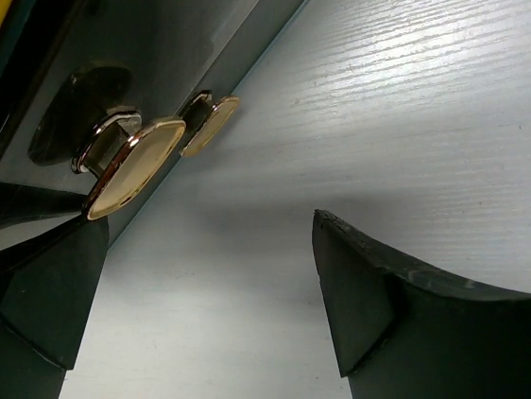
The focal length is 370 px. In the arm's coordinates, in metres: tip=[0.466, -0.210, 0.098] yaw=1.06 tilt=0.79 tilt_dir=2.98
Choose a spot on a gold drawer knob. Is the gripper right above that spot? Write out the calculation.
Gold drawer knob: pixel (136, 164)
Spot straight below the gripper: (258, 184)
Gap right in the image ≈ -0.008 m
Gap up in the image ≈ 0.025 m
Image right, in the arm's axes = (cos(yaw), sin(yaw)) = (cos(1.06), sin(1.06)) = (0.489, 0.872)
Image up, in the arm's axes = (-sin(yaw), cos(yaw)) = (-0.872, 0.489)
Move = gap right × image right + gap up × image up = -0.008 × (0.489, 0.872) + 0.025 × (-0.872, 0.489) = (-0.026, 0.005) m
Target = tip + move = (0.466, -0.210) + (-0.026, 0.005) = (0.440, -0.205) m
Length of the move = √((-0.026)² + 0.005²) = 0.026 m
Lined up (within 0.02 m)? 0.026 ≥ 0.02, so no
